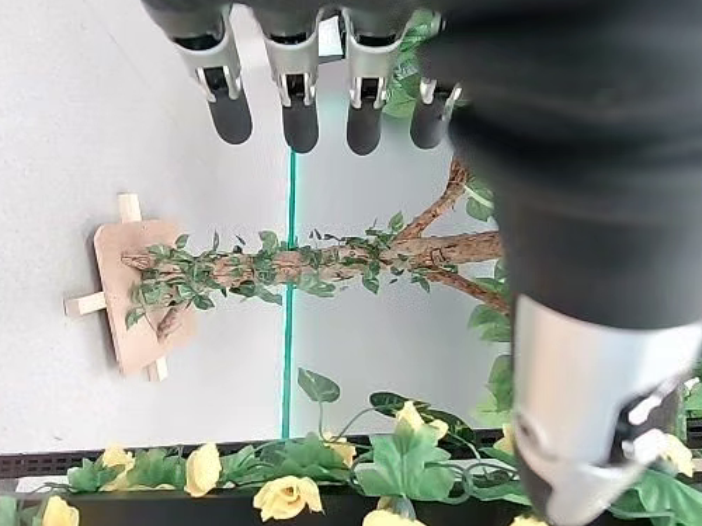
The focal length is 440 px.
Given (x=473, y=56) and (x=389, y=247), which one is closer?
(x=473, y=56)

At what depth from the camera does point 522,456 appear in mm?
80

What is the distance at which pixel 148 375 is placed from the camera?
0.892 meters

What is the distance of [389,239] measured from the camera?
0.764m

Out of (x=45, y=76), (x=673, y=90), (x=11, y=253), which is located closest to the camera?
(x=673, y=90)

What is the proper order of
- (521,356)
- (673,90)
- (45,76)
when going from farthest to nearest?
(45,76)
(521,356)
(673,90)

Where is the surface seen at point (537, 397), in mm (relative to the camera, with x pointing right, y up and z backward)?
(30, -22, -70)

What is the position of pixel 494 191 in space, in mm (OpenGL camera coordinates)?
(20, 10, -62)

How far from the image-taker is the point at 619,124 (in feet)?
0.156

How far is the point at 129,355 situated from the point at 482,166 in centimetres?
86.4

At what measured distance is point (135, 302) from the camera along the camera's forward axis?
0.831 metres

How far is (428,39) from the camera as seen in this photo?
63 mm

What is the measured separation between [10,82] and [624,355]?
1033mm

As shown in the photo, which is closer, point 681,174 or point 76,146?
point 681,174

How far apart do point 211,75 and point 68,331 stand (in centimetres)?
75.9

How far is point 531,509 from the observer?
0.390 feet

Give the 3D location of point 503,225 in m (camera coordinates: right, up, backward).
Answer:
(0.022, 0.005, -0.063)

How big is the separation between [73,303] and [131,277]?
0.389 ft

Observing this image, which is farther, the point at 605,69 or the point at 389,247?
the point at 389,247

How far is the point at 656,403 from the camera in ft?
0.208

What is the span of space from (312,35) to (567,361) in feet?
0.412

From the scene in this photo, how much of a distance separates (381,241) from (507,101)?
710 millimetres

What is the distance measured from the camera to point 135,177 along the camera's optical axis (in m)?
1.053
